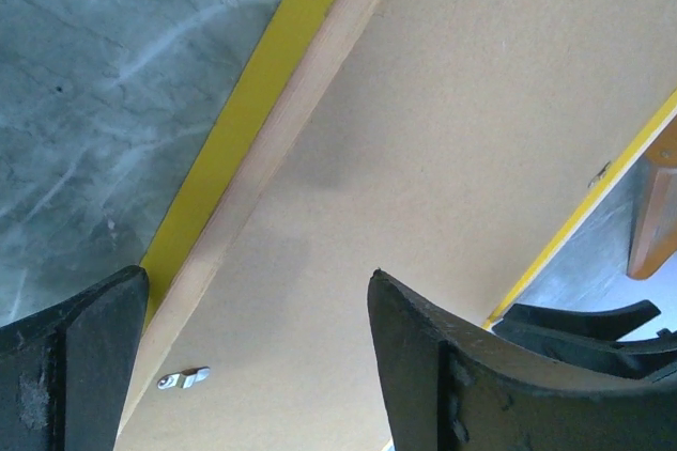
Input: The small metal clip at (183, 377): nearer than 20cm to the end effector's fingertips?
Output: yes
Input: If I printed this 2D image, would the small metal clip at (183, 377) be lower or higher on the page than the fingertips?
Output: lower
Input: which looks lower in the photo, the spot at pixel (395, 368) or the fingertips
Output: the spot at pixel (395, 368)
